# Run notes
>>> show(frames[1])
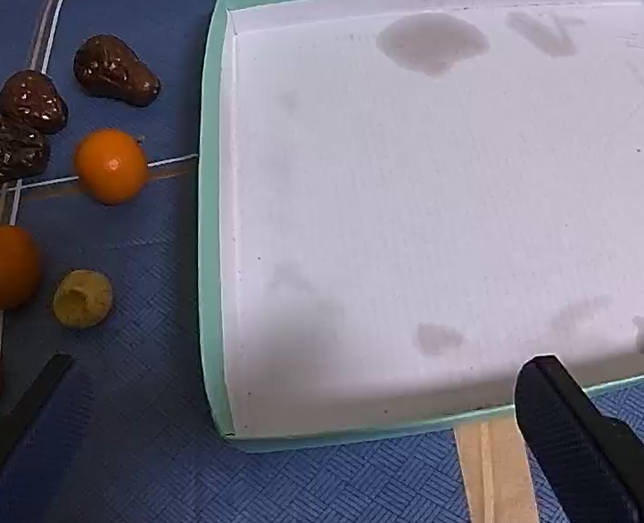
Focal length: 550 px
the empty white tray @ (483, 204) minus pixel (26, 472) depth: 15.6cm
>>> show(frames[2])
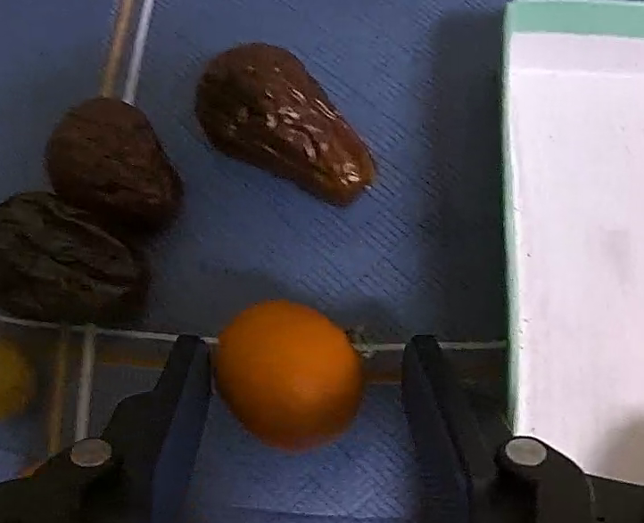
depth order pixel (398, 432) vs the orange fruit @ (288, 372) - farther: pixel (398, 432)
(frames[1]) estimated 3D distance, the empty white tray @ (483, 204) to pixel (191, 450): 15.9cm
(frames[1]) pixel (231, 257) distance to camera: 22.9cm
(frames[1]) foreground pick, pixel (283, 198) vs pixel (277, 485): pixel (277, 485)
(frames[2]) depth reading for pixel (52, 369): 15.2cm
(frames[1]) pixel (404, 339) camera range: 21.0cm
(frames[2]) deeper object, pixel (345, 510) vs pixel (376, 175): pixel (376, 175)
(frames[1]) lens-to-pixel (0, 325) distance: 22.6cm
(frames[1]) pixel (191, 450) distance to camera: 19.8cm
